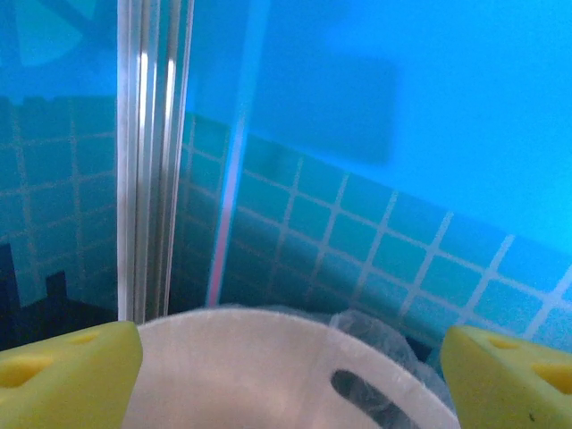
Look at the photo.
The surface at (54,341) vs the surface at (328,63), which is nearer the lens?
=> The surface at (54,341)
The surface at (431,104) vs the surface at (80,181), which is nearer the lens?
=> The surface at (431,104)
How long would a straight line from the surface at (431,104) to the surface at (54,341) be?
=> 221 mm
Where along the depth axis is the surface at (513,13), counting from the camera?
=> 184 mm
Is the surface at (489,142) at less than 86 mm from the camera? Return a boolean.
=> False
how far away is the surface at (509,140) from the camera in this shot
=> 202 mm
